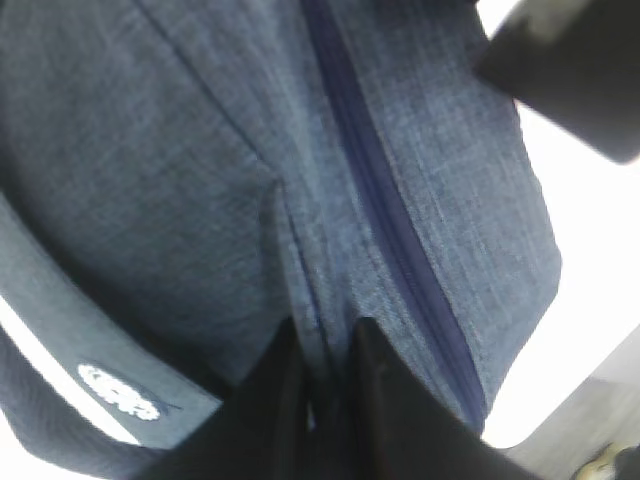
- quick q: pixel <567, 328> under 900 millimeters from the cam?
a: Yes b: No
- a
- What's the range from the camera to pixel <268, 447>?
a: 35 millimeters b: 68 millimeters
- b
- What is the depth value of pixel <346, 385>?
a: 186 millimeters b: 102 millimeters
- b
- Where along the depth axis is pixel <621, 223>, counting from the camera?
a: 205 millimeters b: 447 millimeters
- b
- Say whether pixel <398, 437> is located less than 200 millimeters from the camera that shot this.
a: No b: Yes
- b
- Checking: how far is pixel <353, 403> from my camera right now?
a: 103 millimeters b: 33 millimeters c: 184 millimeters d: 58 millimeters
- a
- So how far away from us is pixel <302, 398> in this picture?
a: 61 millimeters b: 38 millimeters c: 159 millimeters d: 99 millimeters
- d
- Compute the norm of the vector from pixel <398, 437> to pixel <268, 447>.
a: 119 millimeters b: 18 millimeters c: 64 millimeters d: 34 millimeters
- b
